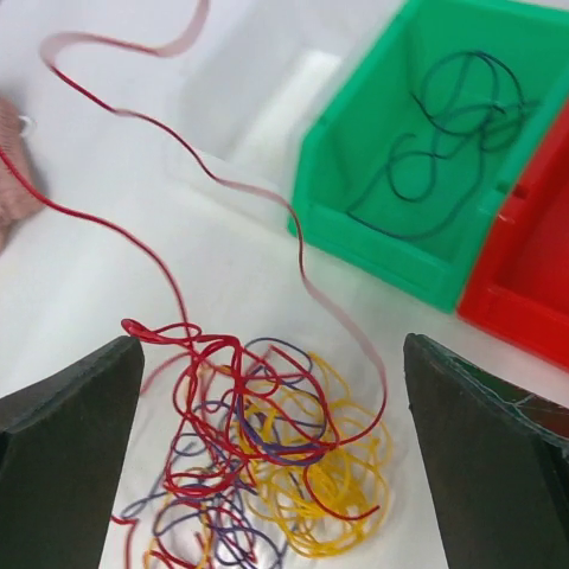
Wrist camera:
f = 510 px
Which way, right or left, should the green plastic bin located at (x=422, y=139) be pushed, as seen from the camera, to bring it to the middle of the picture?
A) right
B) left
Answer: B)
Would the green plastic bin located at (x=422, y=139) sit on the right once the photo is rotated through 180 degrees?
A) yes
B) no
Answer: B)
